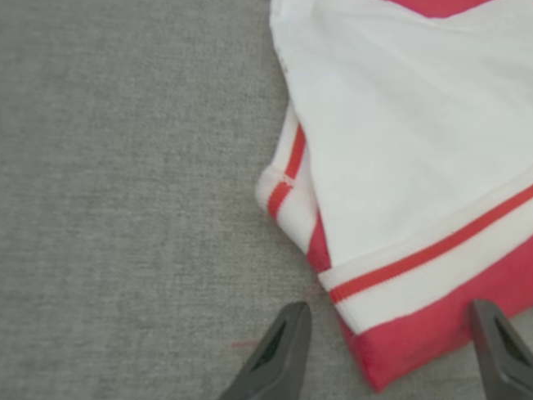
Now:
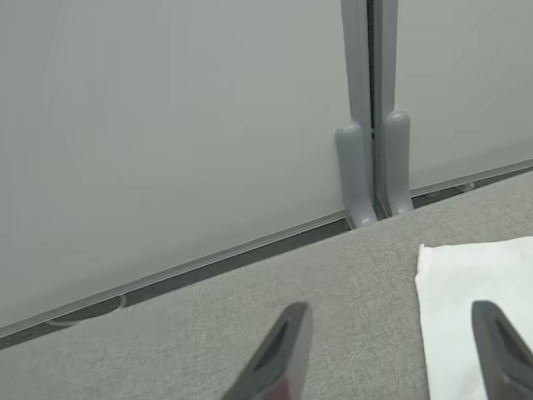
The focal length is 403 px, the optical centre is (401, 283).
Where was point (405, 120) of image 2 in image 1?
out of view
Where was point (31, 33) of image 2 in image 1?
out of view
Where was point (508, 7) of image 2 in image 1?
out of view
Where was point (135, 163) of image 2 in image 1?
out of view
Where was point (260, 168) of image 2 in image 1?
out of view
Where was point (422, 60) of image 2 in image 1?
out of view
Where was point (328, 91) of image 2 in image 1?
out of view
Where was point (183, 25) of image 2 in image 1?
out of view
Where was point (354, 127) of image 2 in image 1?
out of view
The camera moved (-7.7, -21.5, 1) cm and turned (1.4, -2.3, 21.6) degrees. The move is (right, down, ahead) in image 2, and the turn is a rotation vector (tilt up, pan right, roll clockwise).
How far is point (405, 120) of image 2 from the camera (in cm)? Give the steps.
Same point in image 1: out of view, so can't triangulate
Estimated depth ≈ 57.4 cm
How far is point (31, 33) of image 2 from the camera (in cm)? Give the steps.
Same point in image 1: out of view, so can't triangulate
Estimated depth ≈ 32.8 cm
